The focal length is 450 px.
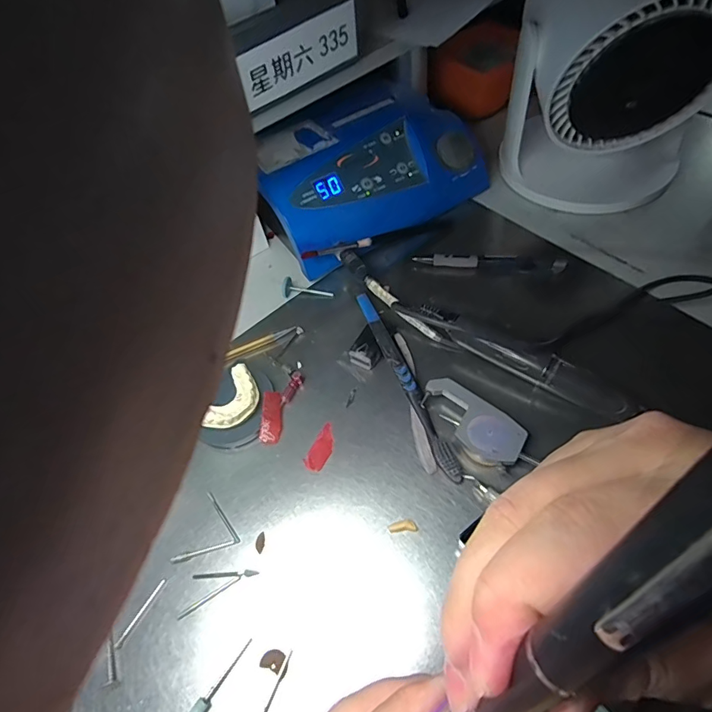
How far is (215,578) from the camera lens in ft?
0.958

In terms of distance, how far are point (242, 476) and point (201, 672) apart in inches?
4.63

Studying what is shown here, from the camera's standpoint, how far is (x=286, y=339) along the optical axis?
398 mm

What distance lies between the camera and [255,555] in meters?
0.298

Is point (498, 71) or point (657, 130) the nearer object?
point (657, 130)

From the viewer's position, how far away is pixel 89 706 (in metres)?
0.261

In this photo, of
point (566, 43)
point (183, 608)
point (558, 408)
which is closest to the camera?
point (183, 608)

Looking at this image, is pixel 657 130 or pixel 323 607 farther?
pixel 657 130

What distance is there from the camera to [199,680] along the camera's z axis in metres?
0.262

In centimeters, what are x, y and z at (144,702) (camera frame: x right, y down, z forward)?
(-12.1, 19.8, 25.9)

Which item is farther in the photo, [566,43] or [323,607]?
[566,43]

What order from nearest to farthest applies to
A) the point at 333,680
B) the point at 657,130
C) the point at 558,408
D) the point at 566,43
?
the point at 333,680
the point at 558,408
the point at 566,43
the point at 657,130

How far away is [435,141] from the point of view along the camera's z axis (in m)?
0.442

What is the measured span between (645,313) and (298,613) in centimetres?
35.8

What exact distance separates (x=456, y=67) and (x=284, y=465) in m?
0.492

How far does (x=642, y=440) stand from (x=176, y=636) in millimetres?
283

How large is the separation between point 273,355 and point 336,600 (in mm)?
196

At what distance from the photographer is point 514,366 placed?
338 mm

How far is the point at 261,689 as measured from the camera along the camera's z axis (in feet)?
0.837

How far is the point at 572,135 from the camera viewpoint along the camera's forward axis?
0.429m

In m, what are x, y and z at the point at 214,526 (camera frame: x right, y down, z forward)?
(-0.097, 0.117, 0.313)

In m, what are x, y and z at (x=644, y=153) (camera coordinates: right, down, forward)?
(0.312, -0.219, 0.491)

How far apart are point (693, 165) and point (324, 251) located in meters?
0.473
